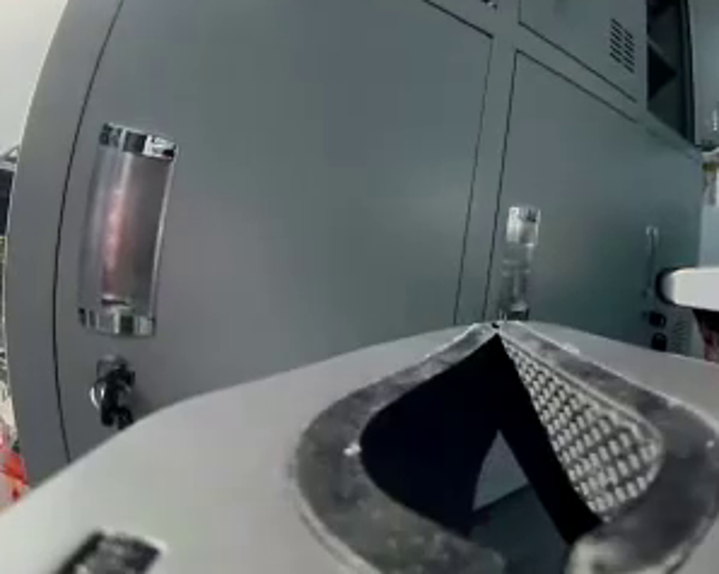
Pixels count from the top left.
### How far does the camera sit from the spot at column 664, row 1?
0.460 meters

### Is the spot at column 507, row 237 set back farther from the camera than the spot at column 688, row 242? True or false?
false

### Estimate how far from the lens the spot at column 650, row 148 is.
0.384 meters

### Farther one, the spot at column 621, row 194 or the spot at column 534, row 343?
the spot at column 621, row 194

### Give me the range from the camera to the spot at column 411, row 314.
0.280 meters

